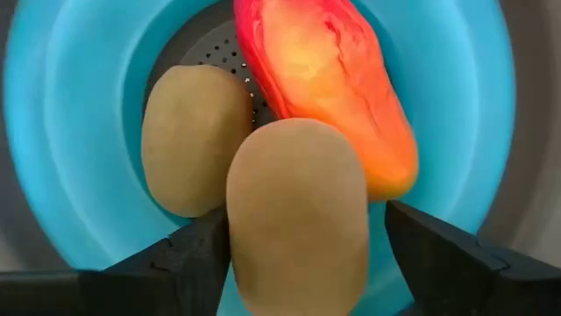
**Question:** TCP to the long red-orange fruit @ x=324, y=88, side/vertical/depth components?
A. 0.2 inches right / 1.8 inches down / 0.4 inches forward B. 0.2 inches right / 1.8 inches up / 0.4 inches forward
**Answer:** B. 0.2 inches right / 1.8 inches up / 0.4 inches forward

**Question:** Shift needed to aim at the brown oval fruit @ x=194, y=141, excluding any forward motion?
A. 1.8 inches right / 0.9 inches up B. 1.8 inches left / 0.9 inches up C. 1.8 inches left / 0.9 inches down D. 1.8 inches right / 0.9 inches down
**Answer:** B. 1.8 inches left / 0.9 inches up

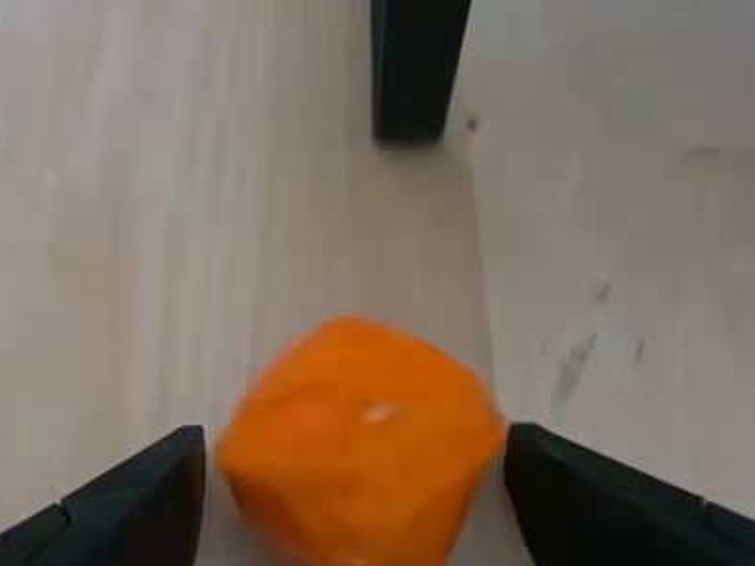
**Question:** TCP to the black stand @ x=416, y=67, side/vertical/depth components?
A. 0.6 inches right / 2.5 inches up / 1.6 inches forward B. 0.6 inches right / 2.5 inches down / 1.6 inches forward
**Answer:** A. 0.6 inches right / 2.5 inches up / 1.6 inches forward

